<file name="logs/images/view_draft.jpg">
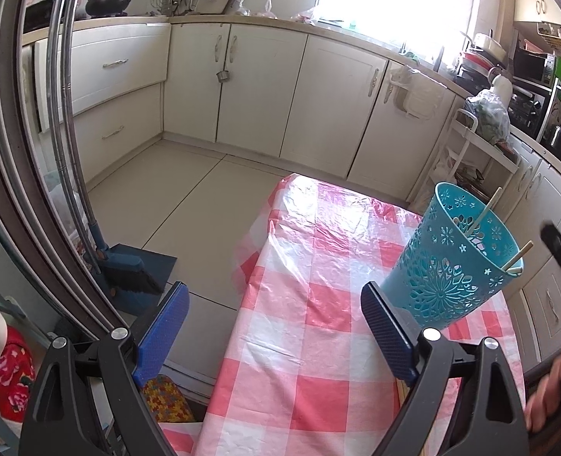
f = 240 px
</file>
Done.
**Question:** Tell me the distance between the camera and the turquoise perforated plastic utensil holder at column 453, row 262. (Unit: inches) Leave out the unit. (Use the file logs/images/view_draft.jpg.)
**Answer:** 6.1

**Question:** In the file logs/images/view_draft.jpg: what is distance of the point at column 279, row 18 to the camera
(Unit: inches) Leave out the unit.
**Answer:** 38.2

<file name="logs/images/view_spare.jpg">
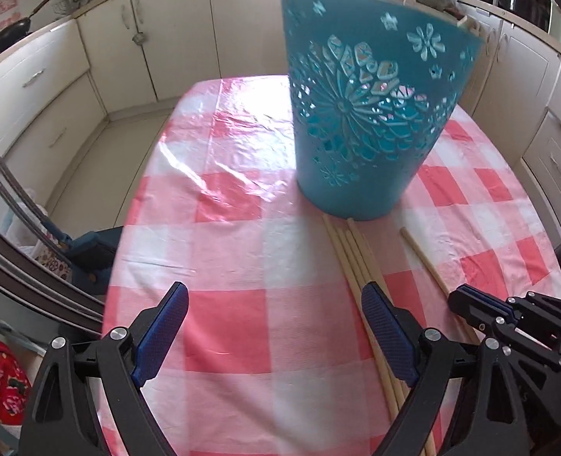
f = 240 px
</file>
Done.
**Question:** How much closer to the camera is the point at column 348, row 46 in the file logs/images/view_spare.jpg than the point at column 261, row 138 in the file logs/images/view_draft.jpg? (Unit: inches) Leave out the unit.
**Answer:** 43.1

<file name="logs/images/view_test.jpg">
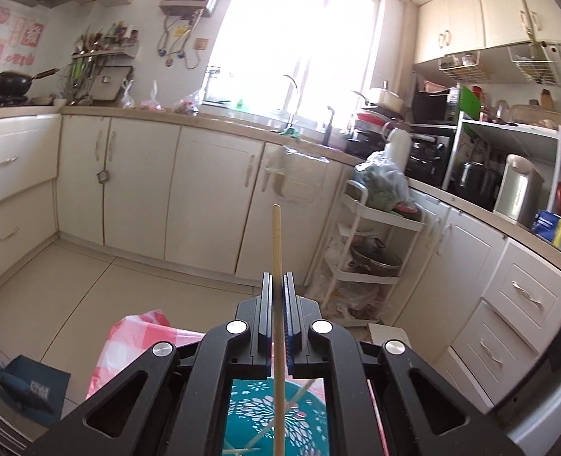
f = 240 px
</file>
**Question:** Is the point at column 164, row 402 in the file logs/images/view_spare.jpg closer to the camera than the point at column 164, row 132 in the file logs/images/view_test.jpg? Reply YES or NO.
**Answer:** YES

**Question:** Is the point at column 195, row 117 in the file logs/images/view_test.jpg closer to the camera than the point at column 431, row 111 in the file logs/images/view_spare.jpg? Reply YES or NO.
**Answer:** NO

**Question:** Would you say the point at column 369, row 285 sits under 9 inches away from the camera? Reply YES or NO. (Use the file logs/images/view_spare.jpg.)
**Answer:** YES

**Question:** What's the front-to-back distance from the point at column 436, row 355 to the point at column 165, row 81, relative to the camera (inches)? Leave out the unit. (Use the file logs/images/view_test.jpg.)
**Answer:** 19.7

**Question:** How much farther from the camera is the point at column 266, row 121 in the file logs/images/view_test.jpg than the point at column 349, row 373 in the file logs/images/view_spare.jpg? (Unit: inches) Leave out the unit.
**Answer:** 51.7

